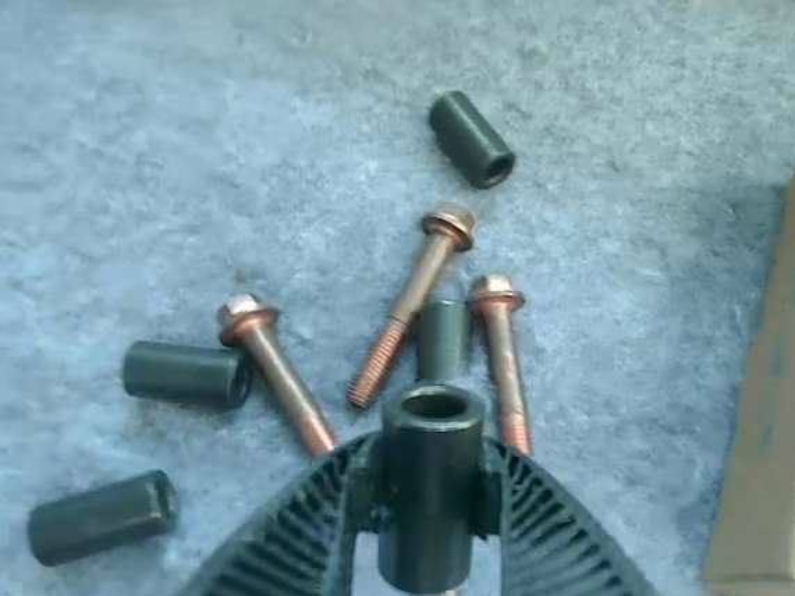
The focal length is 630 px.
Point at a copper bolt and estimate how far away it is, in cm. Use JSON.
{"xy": [245, 319], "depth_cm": 19.6}
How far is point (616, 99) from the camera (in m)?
0.253
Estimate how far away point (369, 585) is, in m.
0.178
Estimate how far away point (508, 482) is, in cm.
10.8
